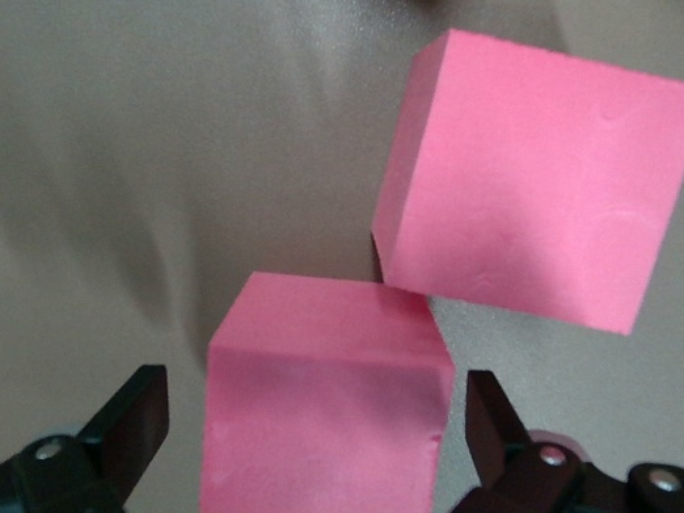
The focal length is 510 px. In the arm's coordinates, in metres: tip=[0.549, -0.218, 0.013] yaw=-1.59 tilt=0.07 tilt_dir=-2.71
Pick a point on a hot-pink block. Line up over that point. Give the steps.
Hot-pink block: at (321, 396)
Spot straight below the gripper: (318, 395)
Offset right in the picture ≈ 0.003 m
Offset up in the picture ≈ 0.022 m
Picture right, in the arm's axes = (cos(yaw), sin(yaw)) = (cos(-1.59), sin(-1.59)) = (-0.019, -1.000)
Picture up, in the arm's axes = (-sin(yaw), cos(yaw)) = (1.000, -0.019)
Move = offset right * picture right + offset up * picture up = 0.003 * (-0.019, -1.000) + 0.022 * (1.000, -0.019) = (0.022, -0.003) m
Target = tip + move = (0.549, -0.218) + (0.022, -0.003) = (0.571, -0.221) m
Length of the move = sqrt(0.022^2 + (-0.003)^2) = 0.022 m
Lined up before the move (within 0.02 m)? 0.022 >= 0.02, so no
